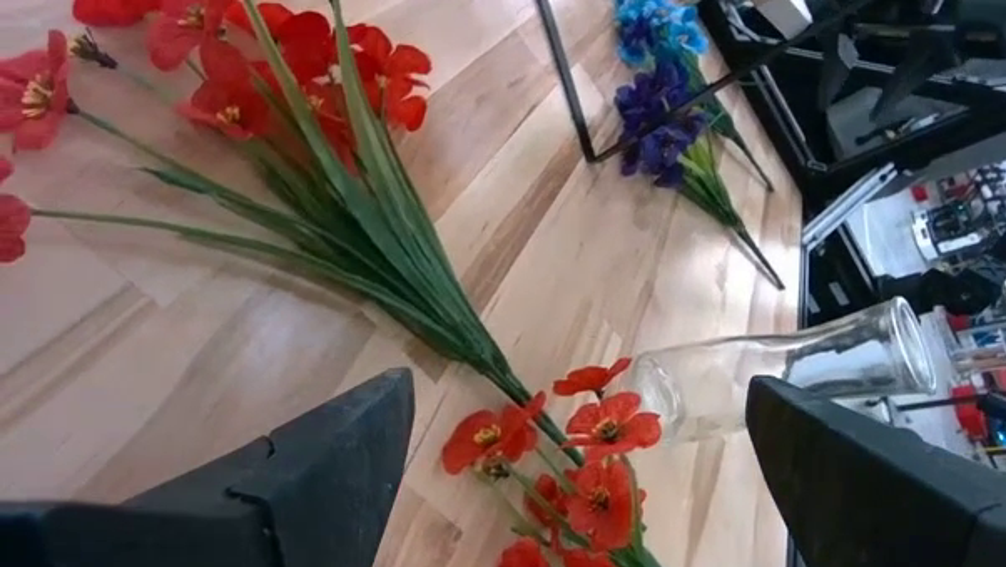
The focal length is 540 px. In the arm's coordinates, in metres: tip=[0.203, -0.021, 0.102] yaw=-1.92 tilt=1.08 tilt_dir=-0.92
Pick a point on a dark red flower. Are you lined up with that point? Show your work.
Dark red flower: pixel (35, 97)
Going straight down, the gripper lands at: (326, 474)
Gap right in the picture ≈ -0.107 m
Gap up in the picture ≈ 0.086 m
Picture right, in the arm's axes = (cos(yaw), sin(yaw)) = (cos(-1.92), sin(-1.92)) = (-0.342, -0.940)
Picture up, in the arm's axes = (-sin(yaw), cos(yaw)) = (0.940, -0.342)
Move = gap right × picture right + gap up × picture up = -0.107 × (-0.342, -0.940) + 0.086 × (0.940, -0.342) = (0.117, 0.071) m
Goal = tip + move = (0.203, -0.021) + (0.117, 0.071) = (0.320, 0.050) m
Distance to move = √(0.117² + 0.071²) = 0.137 m
Lined up (within 0.02 m)? 0.137 ≥ 0.02, so no
